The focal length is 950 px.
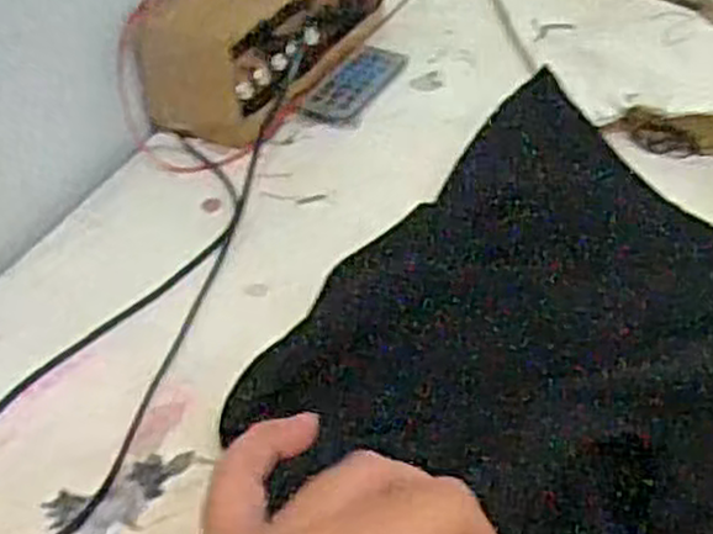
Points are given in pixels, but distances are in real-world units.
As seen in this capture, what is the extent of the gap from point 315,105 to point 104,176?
13.6 centimetres

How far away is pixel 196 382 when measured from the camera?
455 millimetres

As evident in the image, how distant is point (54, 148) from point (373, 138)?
18.5 centimetres

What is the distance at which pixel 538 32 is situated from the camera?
633mm

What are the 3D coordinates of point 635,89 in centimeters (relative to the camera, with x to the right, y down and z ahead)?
(16.4, -10.5, 54.9)

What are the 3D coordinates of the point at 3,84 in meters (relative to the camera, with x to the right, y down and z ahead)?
(-0.185, -0.096, 0.510)

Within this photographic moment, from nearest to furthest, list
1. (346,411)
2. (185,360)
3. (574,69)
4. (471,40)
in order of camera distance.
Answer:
(346,411) → (185,360) → (574,69) → (471,40)

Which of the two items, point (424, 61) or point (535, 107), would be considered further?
point (424, 61)

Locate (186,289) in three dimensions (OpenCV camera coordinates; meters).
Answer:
(-0.088, 0.011, 0.499)

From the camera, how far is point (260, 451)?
0.280 meters

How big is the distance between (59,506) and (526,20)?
1.404 ft

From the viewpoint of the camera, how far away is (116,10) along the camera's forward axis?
56.6cm

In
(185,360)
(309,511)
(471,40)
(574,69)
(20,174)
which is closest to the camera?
(309,511)

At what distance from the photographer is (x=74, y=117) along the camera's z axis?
550 millimetres

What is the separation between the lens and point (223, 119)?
0.576m

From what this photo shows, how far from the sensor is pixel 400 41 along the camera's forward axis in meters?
0.667

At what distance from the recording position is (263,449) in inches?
11.04

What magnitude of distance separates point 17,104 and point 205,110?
0.109m

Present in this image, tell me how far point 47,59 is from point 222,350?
193 millimetres

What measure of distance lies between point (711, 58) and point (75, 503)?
1.374 ft

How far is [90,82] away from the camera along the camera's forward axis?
55.6cm

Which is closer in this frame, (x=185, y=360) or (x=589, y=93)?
(x=185, y=360)
